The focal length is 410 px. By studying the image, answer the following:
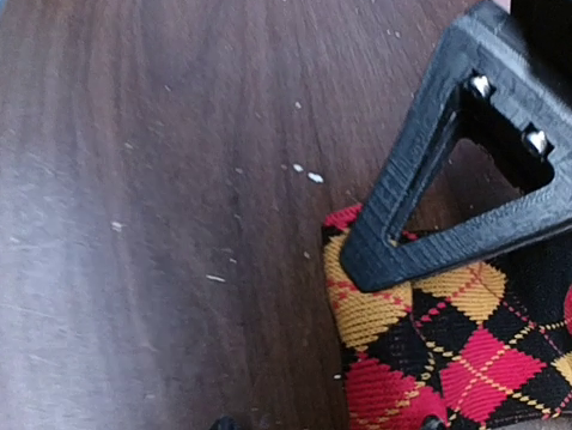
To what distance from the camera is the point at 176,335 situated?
4.27 inches

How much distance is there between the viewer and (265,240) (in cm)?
12.8

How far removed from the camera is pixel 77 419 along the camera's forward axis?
0.090 meters

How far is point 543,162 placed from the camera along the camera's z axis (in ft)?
0.281

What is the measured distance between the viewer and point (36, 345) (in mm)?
95

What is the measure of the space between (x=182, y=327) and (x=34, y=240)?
5.2 centimetres

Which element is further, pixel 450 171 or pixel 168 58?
pixel 450 171

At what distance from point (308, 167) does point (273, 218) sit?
25mm

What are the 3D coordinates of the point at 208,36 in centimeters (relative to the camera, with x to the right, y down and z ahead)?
(-3.3, -7.4, 15.6)

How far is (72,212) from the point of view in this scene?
4.43 inches

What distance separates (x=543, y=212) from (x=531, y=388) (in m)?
0.083

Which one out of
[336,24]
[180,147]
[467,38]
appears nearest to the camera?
[467,38]

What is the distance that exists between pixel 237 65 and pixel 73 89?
0.064 m

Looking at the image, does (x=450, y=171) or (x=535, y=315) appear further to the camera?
(x=450, y=171)

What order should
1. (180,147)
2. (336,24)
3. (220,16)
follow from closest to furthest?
(180,147) → (220,16) → (336,24)

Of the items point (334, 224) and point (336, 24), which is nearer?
point (334, 224)

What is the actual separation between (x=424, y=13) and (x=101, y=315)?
0.233 meters

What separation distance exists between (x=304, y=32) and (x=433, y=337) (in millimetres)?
140

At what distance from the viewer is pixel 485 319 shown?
131mm

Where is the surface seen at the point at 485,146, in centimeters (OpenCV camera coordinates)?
(6.4, -2.3, 12.0)

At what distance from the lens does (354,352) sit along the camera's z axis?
110 mm

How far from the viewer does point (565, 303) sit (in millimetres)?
155

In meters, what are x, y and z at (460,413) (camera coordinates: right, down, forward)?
(0.057, 0.067, 0.115)
